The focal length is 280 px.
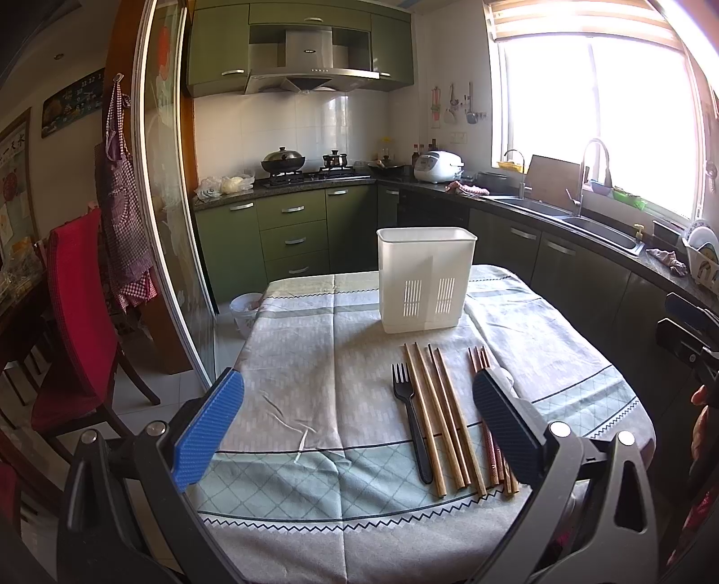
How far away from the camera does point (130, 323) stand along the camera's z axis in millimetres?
1461

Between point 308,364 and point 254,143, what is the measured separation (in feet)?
6.831

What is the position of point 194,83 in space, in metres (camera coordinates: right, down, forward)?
(-1.045, -1.358, 1.149)

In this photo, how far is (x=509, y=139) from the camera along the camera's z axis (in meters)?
1.452

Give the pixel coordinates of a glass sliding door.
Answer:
[170, 202]

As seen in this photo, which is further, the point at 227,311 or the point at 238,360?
the point at 227,311

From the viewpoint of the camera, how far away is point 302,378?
36.3cm

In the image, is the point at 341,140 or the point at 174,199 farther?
the point at 341,140

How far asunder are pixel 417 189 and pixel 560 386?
1.407 m

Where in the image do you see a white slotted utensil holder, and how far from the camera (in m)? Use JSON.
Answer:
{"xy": [424, 278], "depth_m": 0.396}

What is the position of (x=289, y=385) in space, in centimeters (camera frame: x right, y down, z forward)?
(-9.2, 12.2, 35.2)

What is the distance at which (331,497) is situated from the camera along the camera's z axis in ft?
0.702

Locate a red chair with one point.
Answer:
(76, 314)

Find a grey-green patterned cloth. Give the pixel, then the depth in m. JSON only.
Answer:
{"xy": [314, 359], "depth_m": 0.396}

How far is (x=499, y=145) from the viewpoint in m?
1.499

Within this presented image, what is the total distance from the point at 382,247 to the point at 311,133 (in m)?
2.106

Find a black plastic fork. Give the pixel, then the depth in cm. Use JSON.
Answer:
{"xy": [411, 418], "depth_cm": 29.4}

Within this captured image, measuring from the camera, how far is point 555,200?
113.7 cm

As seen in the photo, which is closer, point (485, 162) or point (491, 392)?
point (491, 392)

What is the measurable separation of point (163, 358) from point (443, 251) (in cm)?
148.8

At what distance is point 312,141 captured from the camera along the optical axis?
2.033 metres

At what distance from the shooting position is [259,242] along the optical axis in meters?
1.718

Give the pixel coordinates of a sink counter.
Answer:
[584,224]
